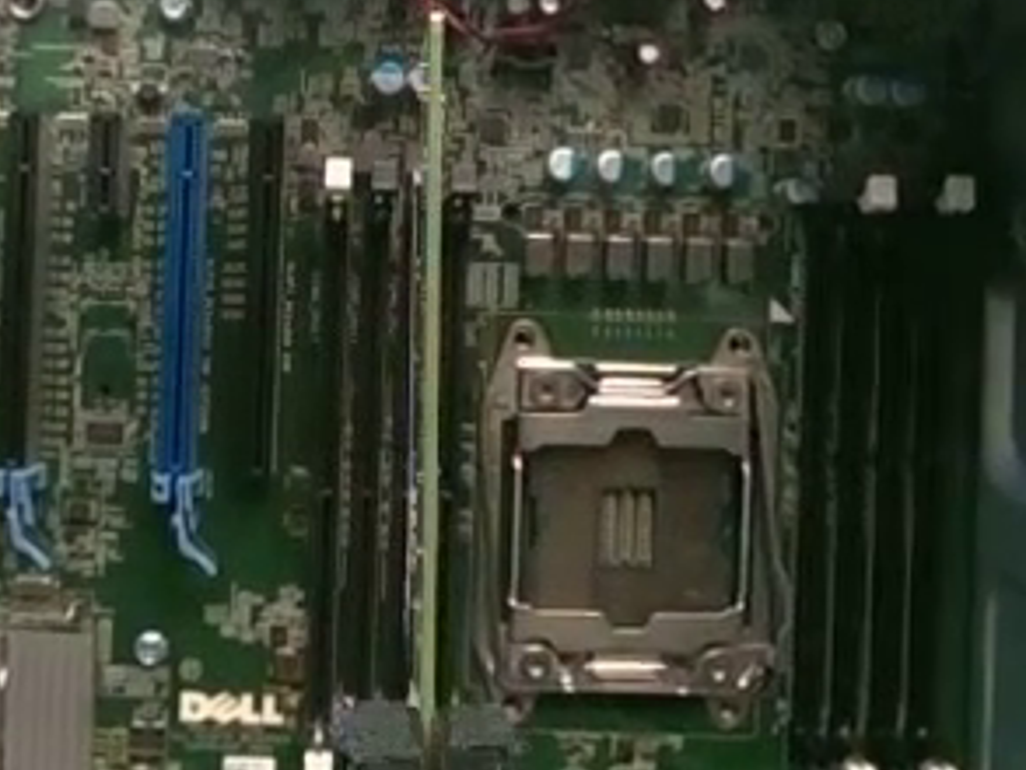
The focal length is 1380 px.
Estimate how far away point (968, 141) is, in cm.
35.7
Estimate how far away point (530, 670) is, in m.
0.348
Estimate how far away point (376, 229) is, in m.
0.352
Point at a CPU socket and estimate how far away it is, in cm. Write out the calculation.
Position in the image: (628, 481)
Edge pixels: (627, 695), (635, 367)
Span in pixels = √((635 - 627)² + (695 - 367)²) = 328 px
Physical span ≈ 8.3 cm
Depth = focal length × physical span / span in pixels = 1380 × 8.3 / 328 = 34.9 cm
